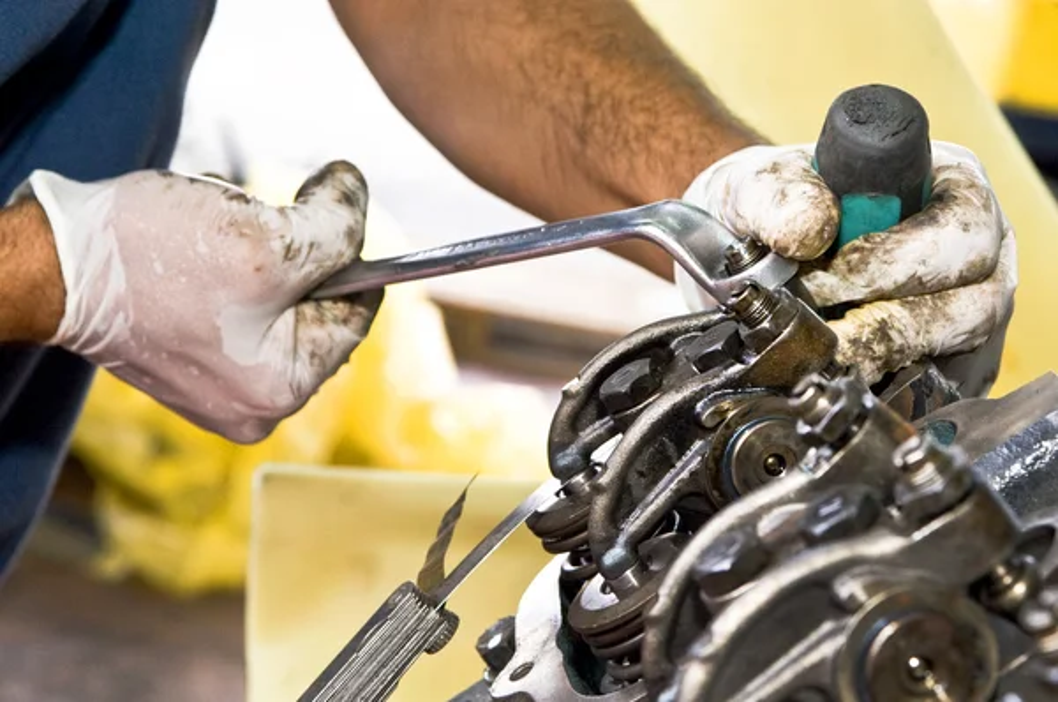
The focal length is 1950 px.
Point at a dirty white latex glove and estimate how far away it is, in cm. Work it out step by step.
Location: (208, 290)
Opposite edges: (22, 194), (367, 328)
Size in the image = sqrt((367 - 22)^2 + (328 - 194)^2) = 370 px
Real size ≈ 15.4 cm
Distance from the camera = focal length * real size / size in the image = 1950 * 15.4 / 370 = 81.2 cm
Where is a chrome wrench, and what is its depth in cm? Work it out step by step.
Location: (579, 235)
Opposite edges: (311, 295), (794, 263)
Size in the image = sqrt((794 - 311)^2 + (295 - 263)^2) = 484 px
Real size ≈ 17.5 cm
Distance from the camera = focal length * real size / size in the image = 1950 * 17.5 / 484 = 70.5 cm
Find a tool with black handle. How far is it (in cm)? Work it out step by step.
Location: (875, 159)
Opposite edges: (871, 231), (879, 85)
Size in the image = sqrt((879 - 871)^2 + (231 - 85)^2) = 146 px
Real size ≈ 5.0 cm
Distance from the camera = focal length * real size / size in the image = 1950 * 5.0 / 146 = 66.8 cm
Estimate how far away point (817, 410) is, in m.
0.55
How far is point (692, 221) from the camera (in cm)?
70.3
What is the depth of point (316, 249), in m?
0.80
